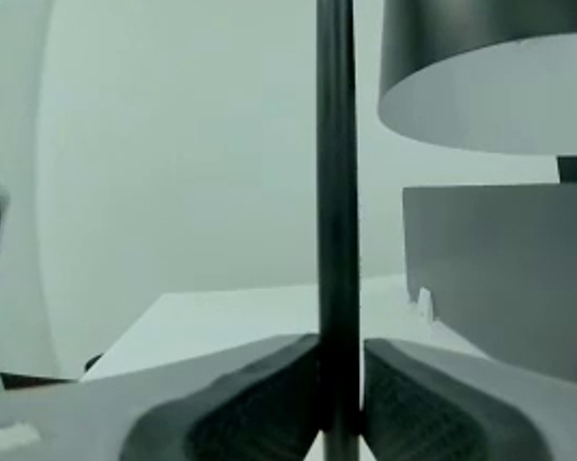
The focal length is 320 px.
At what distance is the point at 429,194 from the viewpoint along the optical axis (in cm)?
55.5

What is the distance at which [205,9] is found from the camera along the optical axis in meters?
1.375

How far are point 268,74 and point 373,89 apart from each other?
0.519m

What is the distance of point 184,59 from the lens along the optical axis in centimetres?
138.8

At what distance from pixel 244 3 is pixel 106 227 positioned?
1259mm

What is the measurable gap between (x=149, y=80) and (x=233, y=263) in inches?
36.74

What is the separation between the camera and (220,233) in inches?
57.55

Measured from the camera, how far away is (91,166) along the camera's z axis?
4.617 feet

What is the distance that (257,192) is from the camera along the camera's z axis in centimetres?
145.5

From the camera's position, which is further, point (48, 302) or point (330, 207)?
point (48, 302)

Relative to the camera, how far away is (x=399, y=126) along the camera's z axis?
150mm

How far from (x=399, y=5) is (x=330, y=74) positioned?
0.035 meters

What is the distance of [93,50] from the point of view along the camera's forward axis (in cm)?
135.8

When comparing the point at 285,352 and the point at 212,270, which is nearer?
the point at 285,352

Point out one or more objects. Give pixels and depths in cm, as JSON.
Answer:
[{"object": "table lamp", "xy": [336, 173], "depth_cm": 10.0}]

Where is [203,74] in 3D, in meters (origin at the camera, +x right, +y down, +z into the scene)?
(-0.413, -0.713, 1.400)

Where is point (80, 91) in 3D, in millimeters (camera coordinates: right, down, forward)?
(-1023, -629, 1374)
